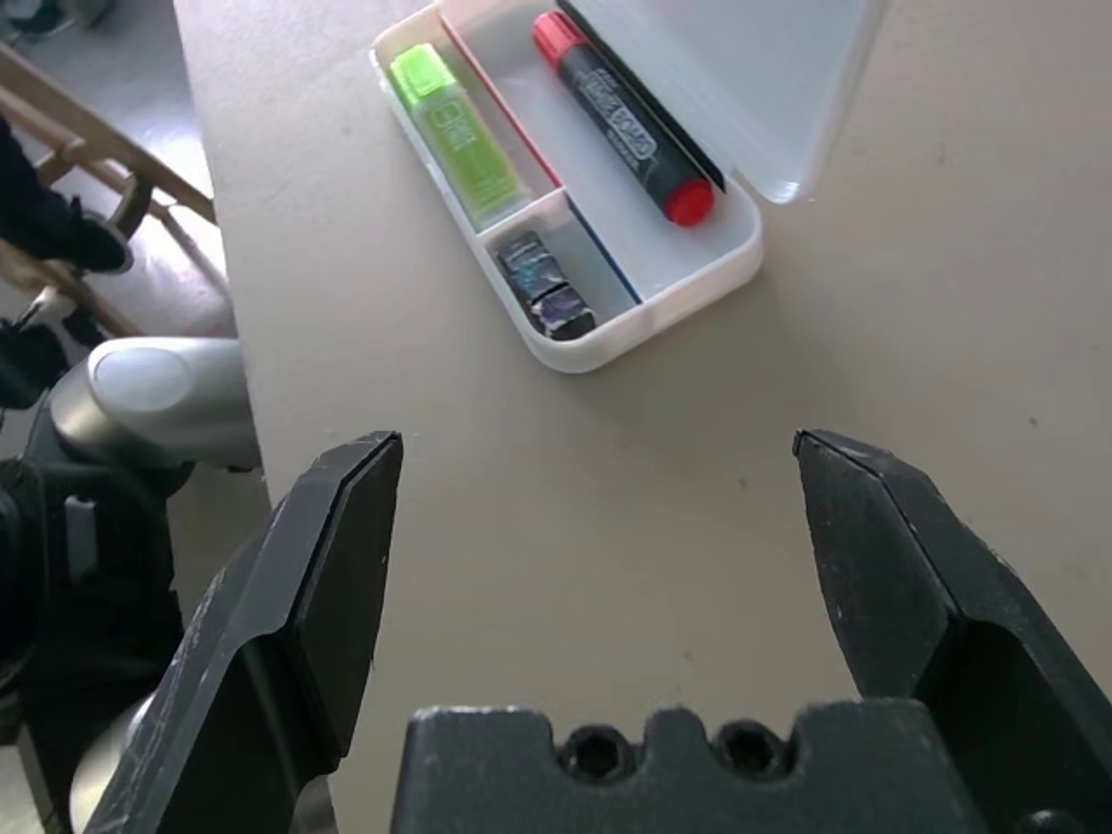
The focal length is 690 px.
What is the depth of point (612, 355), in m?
0.23
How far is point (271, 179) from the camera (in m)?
0.32
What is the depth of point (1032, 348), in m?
0.20
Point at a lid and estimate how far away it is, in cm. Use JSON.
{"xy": [758, 77], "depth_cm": 20.8}
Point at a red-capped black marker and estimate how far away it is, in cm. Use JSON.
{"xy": [643, 143], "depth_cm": 24.4}
